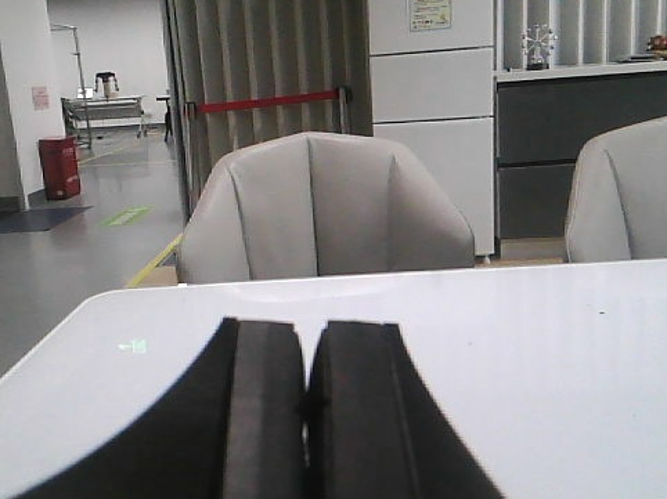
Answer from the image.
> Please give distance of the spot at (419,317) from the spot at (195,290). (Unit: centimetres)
31.3 centimetres
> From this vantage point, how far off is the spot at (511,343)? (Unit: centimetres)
68.3 centimetres
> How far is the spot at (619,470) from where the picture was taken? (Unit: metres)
0.473 metres
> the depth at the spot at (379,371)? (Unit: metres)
0.102 metres
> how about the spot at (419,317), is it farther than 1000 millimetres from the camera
no
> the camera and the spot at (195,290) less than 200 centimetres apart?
yes
